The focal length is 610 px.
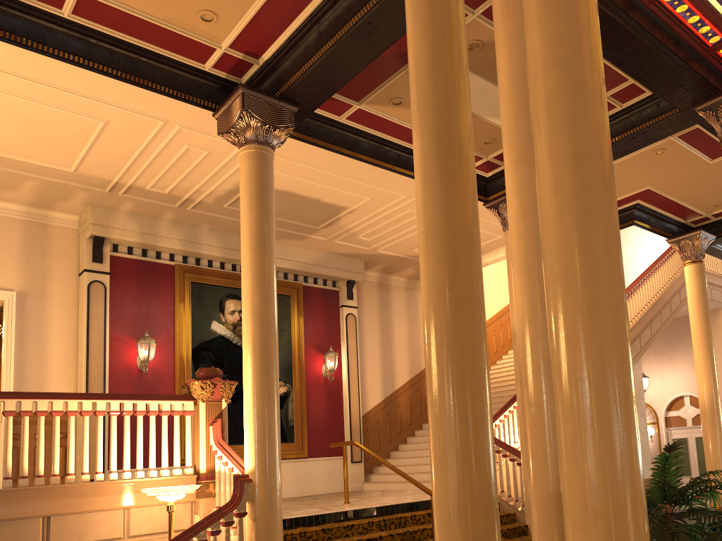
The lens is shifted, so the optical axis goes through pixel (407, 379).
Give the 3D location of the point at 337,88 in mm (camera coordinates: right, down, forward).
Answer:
(-771, -2956, 6216)

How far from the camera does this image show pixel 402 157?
8.17 m

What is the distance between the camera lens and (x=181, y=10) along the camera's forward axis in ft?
17.8

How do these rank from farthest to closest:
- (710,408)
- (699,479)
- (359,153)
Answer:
1. (710,408)
2. (359,153)
3. (699,479)

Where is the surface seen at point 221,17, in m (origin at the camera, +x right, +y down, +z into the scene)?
(-1.75, -3.28, 5.56)

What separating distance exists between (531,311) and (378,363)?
32.5 feet

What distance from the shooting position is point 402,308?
47.0 ft

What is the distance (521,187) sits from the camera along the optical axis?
393cm

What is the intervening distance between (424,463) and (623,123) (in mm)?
7107

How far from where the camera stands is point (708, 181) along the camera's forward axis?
9.81 metres

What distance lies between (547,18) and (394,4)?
9.37ft

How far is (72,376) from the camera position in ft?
31.3

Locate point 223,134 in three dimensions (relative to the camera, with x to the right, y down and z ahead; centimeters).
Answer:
(-198, -255, 639)

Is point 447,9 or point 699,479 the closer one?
point 699,479

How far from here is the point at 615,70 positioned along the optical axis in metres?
6.73

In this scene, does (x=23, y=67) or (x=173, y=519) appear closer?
(x=173, y=519)

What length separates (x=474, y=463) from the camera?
10.3ft

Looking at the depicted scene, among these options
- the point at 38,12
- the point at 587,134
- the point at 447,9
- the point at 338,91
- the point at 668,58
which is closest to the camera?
the point at 587,134

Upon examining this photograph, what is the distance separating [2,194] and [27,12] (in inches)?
178

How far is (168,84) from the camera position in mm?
6136

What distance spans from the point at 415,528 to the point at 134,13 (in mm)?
6192

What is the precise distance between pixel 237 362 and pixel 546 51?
919 cm

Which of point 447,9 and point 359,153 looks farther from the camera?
point 359,153
